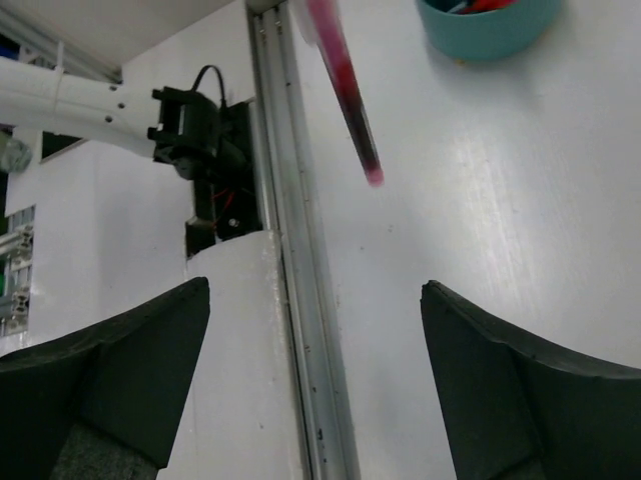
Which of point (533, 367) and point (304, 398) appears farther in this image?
point (304, 398)

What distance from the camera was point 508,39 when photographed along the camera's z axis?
39.5cm

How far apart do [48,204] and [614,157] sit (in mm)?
871

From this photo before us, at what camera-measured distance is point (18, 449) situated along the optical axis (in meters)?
0.062

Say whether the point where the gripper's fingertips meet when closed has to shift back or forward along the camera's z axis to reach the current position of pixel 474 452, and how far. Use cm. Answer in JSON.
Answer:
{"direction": "back", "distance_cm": 5.5}

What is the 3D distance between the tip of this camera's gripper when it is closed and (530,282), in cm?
30.7

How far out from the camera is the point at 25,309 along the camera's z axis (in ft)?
2.240

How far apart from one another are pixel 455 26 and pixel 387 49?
0.133 meters

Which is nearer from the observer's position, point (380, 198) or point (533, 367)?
point (533, 367)

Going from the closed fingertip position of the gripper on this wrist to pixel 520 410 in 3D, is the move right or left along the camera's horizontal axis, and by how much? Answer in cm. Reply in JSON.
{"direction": "right", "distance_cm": 4.1}

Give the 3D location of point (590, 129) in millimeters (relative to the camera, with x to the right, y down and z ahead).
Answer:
(260, -107, 387)

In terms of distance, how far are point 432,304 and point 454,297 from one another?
0.013 m

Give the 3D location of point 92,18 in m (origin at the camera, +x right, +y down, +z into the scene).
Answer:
(-0.380, -0.352, 0.624)

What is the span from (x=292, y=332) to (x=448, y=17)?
1.238 ft

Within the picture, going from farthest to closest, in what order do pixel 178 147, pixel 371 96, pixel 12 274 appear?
1. pixel 12 274
2. pixel 371 96
3. pixel 178 147

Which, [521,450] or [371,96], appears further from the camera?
[371,96]

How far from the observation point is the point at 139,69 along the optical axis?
0.696 meters

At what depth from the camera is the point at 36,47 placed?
61.8 centimetres

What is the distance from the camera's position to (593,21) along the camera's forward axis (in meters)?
0.408

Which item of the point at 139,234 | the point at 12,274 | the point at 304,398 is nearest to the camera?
the point at 304,398

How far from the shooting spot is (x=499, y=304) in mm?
387

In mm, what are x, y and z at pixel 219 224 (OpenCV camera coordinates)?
(-151, -17, 542)

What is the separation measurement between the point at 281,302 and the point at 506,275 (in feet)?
0.838

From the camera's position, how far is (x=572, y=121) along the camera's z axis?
15.59 inches

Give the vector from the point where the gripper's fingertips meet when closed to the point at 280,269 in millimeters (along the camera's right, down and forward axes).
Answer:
(-55, 22, 346)

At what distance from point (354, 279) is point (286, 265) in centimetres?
9.3

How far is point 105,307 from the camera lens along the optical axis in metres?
0.608
